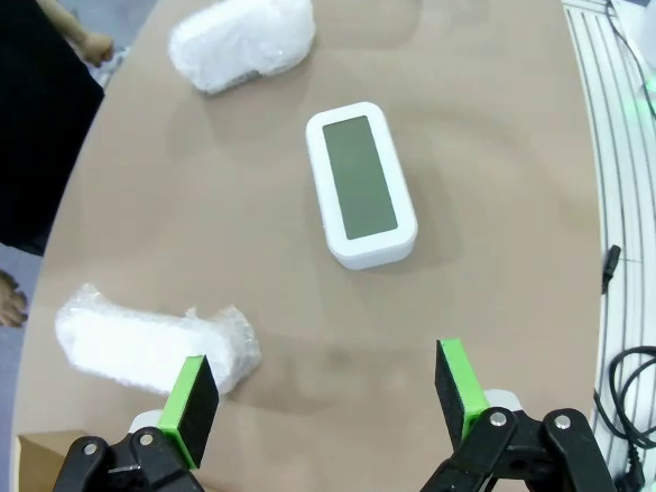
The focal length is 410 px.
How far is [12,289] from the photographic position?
1.837 feet

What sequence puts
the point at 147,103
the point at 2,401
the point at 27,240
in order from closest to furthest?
the point at 147,103 → the point at 27,240 → the point at 2,401

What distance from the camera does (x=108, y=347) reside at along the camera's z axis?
0.28 meters

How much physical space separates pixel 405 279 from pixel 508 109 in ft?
0.68

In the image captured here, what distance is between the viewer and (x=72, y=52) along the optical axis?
0.52 metres

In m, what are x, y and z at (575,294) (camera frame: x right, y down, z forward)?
(0.217, 0.042, 0.311)

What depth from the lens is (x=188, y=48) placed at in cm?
36.2

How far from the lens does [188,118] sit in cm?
43.1

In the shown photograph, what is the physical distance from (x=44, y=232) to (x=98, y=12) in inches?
86.60

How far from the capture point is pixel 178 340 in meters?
0.27

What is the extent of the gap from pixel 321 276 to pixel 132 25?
2198 millimetres

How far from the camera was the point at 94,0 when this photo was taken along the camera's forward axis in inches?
79.71

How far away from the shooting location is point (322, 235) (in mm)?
363

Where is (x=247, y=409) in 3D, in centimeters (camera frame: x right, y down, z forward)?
(-6.9, 14.1, 32.7)

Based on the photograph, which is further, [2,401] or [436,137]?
[2,401]

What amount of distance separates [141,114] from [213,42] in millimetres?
147

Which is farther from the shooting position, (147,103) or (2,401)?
(2,401)

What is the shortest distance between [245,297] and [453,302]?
181 mm

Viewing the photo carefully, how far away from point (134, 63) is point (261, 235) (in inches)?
13.36

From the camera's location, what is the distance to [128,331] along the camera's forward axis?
0.28 m

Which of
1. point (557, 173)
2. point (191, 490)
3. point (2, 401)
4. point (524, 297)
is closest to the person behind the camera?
point (191, 490)

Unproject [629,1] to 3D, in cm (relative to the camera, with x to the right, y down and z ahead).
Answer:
(155.8, -125.0, 139.1)

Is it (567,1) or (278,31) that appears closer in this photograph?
(278,31)
